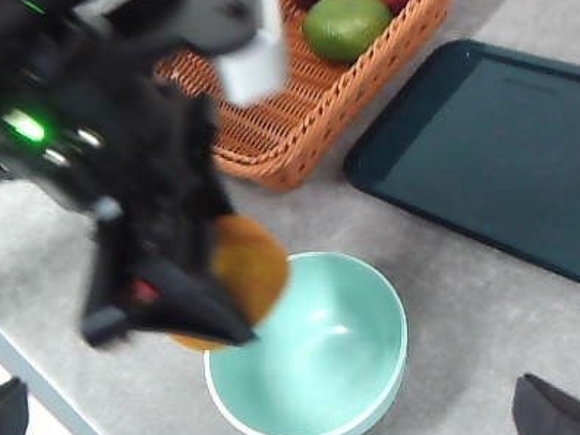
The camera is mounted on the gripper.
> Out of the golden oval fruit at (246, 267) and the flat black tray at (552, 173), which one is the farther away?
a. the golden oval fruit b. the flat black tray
b
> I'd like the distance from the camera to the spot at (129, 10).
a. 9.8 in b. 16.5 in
a
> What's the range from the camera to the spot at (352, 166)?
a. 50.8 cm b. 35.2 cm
a
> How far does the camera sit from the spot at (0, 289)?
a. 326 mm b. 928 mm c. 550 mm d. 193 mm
c
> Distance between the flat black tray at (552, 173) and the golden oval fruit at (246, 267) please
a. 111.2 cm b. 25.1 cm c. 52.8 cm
b
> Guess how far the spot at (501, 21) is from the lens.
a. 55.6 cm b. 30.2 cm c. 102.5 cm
a
